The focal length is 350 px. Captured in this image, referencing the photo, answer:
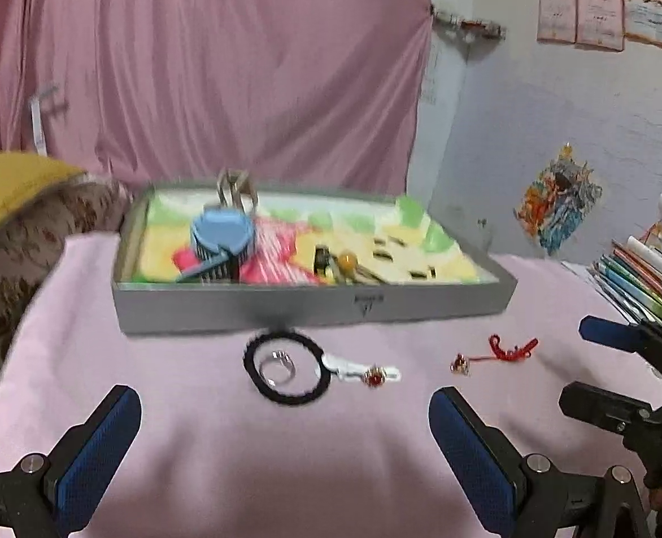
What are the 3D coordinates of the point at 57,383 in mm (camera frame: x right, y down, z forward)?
(-147, 61, 138)

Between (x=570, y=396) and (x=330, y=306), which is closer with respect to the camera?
(x=570, y=396)

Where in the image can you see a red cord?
[512,347]

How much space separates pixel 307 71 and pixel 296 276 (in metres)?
1.171

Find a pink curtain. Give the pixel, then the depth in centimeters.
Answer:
(156, 39), 94.1 centimeters

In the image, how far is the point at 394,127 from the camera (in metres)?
1.392

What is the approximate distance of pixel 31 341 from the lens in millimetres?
152

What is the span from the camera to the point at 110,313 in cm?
19.9

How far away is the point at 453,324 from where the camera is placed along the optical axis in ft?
0.946

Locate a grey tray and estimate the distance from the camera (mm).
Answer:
[438,305], 271 mm

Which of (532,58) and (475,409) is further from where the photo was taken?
(532,58)

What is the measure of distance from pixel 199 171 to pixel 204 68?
41.4 cm

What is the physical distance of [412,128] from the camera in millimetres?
1419

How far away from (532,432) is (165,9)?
145.5 centimetres

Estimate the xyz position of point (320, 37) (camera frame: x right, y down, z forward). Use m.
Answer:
(-0.010, -0.883, 1.113)

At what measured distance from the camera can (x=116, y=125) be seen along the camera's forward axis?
1.045m

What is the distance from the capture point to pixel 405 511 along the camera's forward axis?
133 mm

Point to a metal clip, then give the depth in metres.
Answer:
(238,186), 0.324 metres

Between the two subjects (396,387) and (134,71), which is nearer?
(396,387)

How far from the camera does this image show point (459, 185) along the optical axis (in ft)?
4.903

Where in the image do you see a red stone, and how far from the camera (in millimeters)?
(377, 377), 203 millimeters

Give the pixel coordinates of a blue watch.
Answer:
(221, 237)

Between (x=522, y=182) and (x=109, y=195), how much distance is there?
141.1cm
